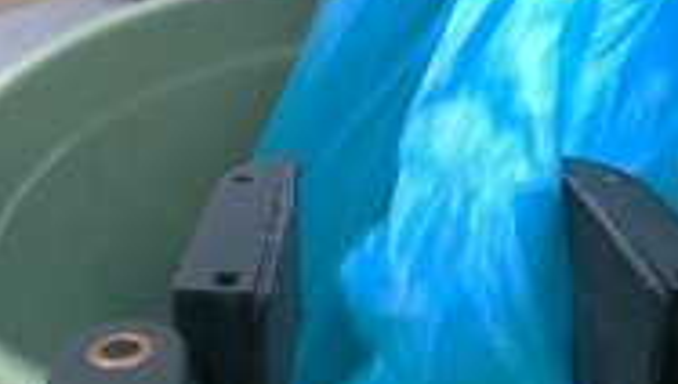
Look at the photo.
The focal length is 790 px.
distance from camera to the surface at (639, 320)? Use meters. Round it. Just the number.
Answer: 0.08
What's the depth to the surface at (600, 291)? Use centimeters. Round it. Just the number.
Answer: 9
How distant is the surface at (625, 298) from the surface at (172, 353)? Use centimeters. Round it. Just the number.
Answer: 5
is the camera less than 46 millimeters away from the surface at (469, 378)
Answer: No
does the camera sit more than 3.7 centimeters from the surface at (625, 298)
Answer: Yes
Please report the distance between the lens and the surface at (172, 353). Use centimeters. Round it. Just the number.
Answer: 7
